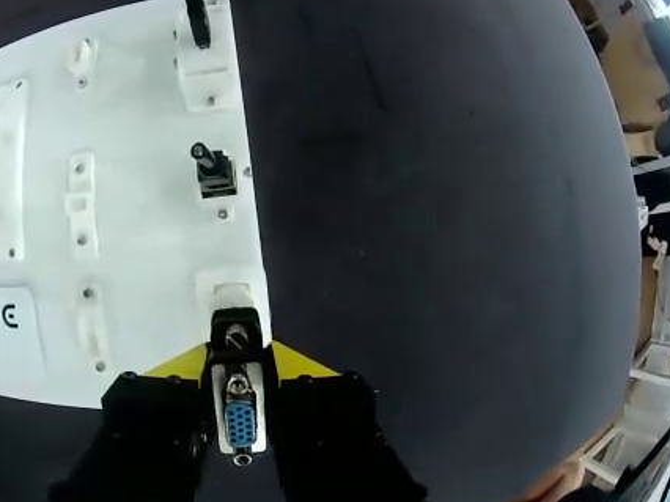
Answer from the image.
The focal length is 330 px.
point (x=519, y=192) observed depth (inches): 9
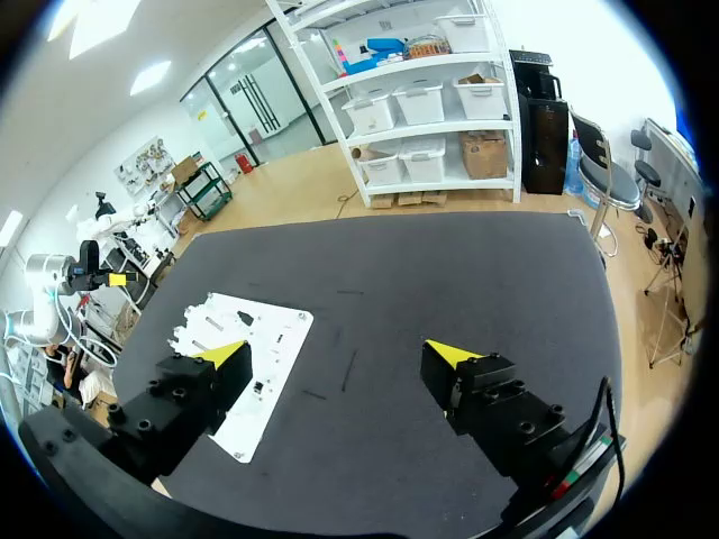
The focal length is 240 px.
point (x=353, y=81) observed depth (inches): 41
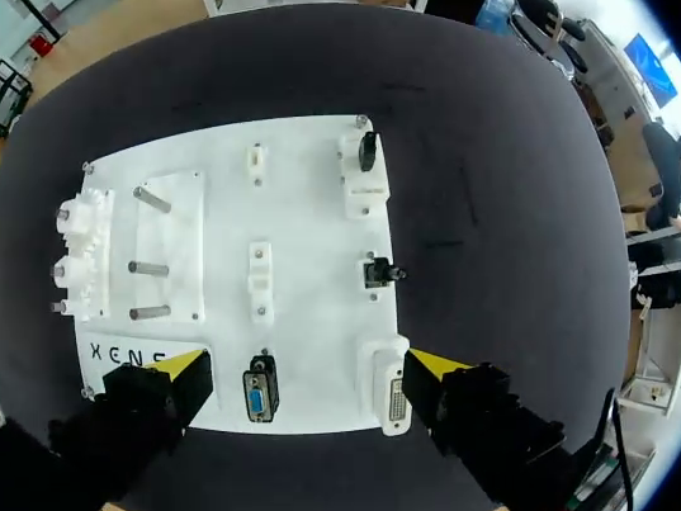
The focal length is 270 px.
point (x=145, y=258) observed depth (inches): 7
